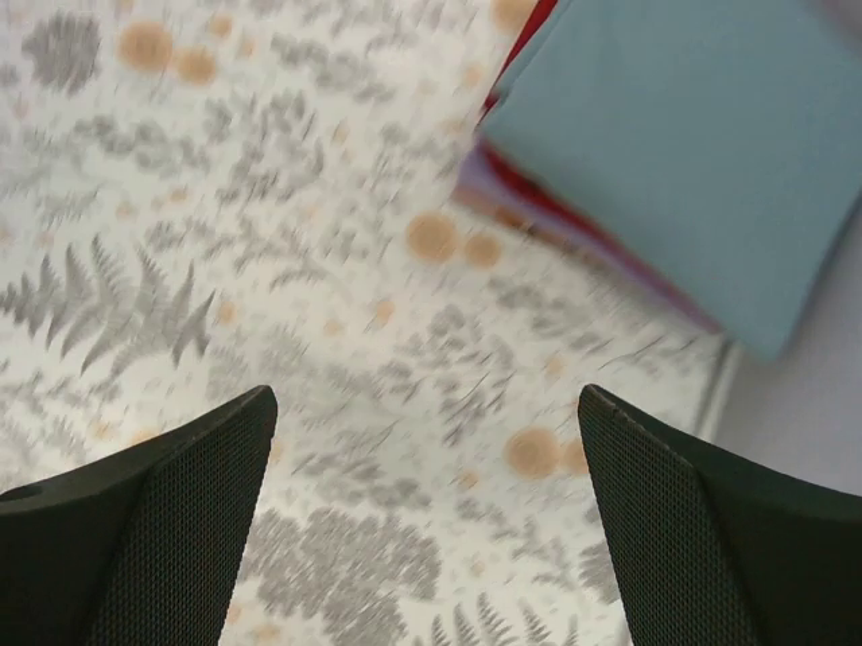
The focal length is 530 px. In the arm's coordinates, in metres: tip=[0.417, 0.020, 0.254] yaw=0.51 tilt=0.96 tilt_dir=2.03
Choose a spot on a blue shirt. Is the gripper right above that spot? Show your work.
Blue shirt: pixel (680, 141)
Going straight down, the gripper lands at: (407, 384)
Gap right in the image ≈ 0.183 m
Gap up in the image ≈ 0.165 m
Image right, in the arm's axes = (cos(yaw), sin(yaw)) = (cos(0.51), sin(0.51)) = (0.873, 0.488)
Image up, in the arm's axes = (-sin(yaw), cos(yaw)) = (-0.488, 0.873)
Move = gap right × image right + gap up × image up = 0.183 × (0.873, 0.488) + 0.165 × (-0.488, 0.873) = (0.079, 0.233) m
New position = tip + move = (0.417, 0.020) + (0.079, 0.233) = (0.496, 0.253) m
Length of the move = √(0.079² + 0.233²) = 0.246 m
Lined up (within 0.02 m)? 0.246 ≥ 0.02, so no
